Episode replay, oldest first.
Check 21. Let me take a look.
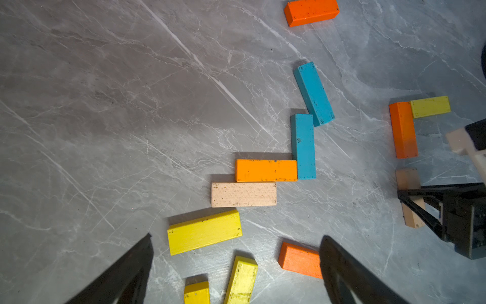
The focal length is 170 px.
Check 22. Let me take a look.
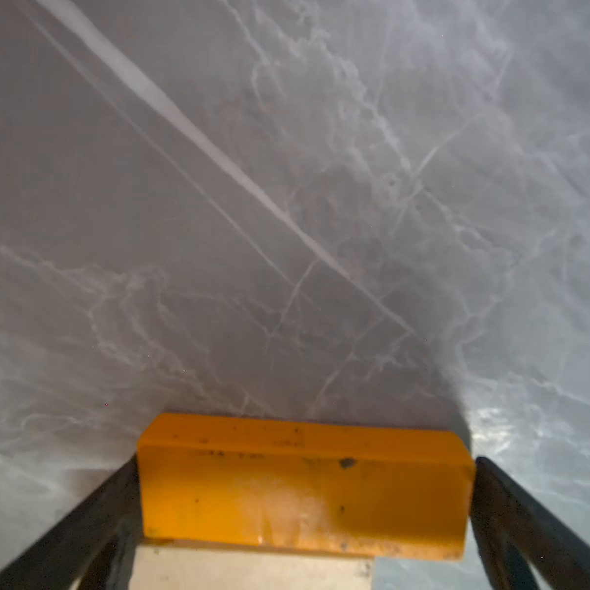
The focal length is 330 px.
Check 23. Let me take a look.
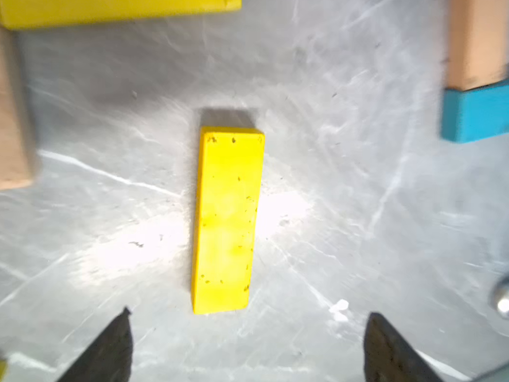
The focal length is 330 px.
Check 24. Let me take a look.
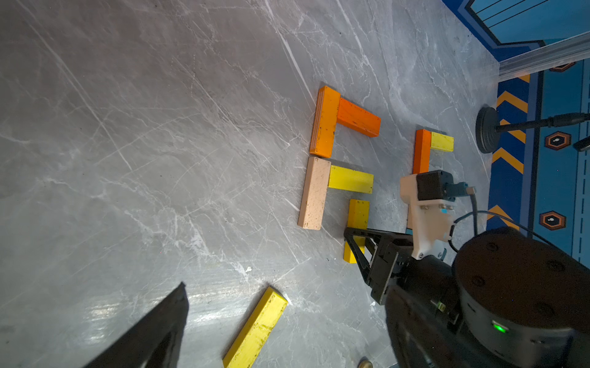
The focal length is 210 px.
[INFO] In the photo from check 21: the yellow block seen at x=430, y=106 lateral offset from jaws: 13.4 inches to the right
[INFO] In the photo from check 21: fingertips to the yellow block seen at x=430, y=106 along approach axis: 9.3 inches
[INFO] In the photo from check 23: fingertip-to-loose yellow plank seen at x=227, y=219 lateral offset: 0.5 inches to the left
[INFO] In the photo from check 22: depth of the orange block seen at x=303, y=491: 3.4 inches
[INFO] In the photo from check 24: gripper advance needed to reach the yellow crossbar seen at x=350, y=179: 8.2 inches
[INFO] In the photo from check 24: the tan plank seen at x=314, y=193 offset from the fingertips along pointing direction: 6.8 inches
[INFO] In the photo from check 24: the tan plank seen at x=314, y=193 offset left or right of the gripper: 1.3 inches to the right
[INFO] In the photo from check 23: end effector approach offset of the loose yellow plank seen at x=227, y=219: 2.6 inches
